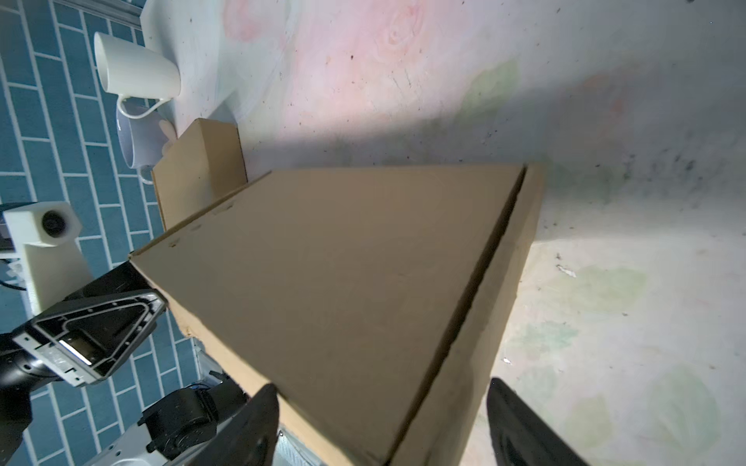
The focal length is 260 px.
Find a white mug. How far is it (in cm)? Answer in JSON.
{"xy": [136, 73], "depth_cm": 44.8}
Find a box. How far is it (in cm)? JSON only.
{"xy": [366, 324], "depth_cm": 10.3}
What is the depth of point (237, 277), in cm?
14.8
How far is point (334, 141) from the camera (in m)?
0.279
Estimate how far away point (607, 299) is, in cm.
16.0
